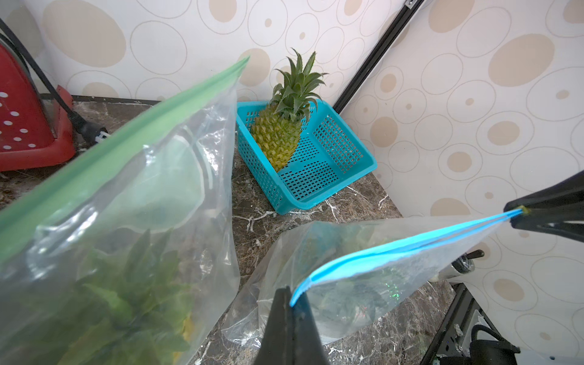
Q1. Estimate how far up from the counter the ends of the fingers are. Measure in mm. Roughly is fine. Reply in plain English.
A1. The drop is 280 millimetres.

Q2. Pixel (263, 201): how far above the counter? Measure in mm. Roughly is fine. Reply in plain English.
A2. It's 0 millimetres up.

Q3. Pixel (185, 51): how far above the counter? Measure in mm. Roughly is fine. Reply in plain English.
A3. It's 102 millimetres up.

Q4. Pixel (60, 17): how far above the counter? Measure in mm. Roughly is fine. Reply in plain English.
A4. Its height is 115 millimetres.

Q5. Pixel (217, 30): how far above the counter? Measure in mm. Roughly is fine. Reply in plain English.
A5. It's 159 millimetres up.

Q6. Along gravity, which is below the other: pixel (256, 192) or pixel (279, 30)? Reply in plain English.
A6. Pixel (256, 192) is lower.

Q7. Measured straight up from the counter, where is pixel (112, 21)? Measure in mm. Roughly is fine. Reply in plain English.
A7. Its height is 127 millimetres.

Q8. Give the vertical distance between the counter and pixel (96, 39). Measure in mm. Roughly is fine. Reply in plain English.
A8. Its height is 91 millimetres.

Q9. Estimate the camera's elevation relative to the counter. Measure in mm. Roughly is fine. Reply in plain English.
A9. It's 374 millimetres up.

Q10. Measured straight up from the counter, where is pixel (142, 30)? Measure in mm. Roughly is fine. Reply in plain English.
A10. Its height is 123 millimetres.

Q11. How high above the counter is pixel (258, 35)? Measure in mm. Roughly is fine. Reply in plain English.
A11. Its height is 175 millimetres.

